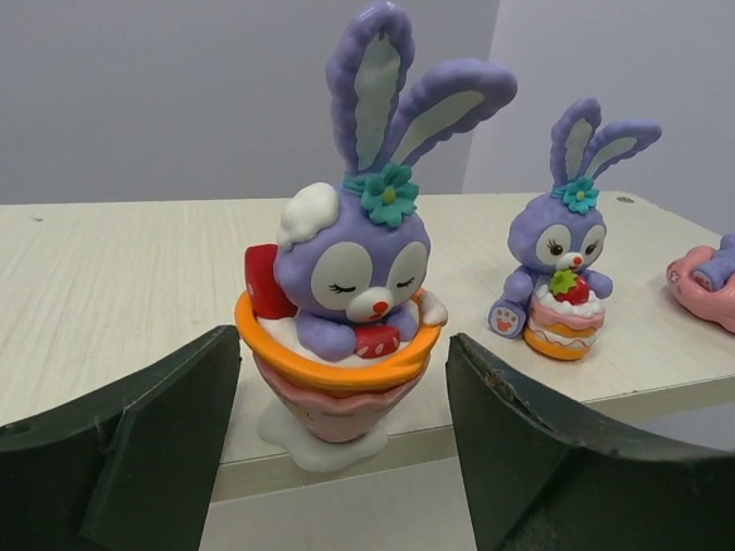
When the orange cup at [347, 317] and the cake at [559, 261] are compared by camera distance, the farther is the cake.
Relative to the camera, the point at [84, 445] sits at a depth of sixty-seven millimetres.
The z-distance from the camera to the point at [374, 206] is one hundred eight millimetres.
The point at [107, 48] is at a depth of four hundred thirty-eight millimetres.
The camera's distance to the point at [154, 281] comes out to two hundred six millimetres.
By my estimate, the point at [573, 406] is ninety millimetres from the camera.
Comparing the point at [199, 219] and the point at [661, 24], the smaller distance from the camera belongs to the point at [199, 219].
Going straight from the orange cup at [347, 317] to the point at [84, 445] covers sixty millimetres.
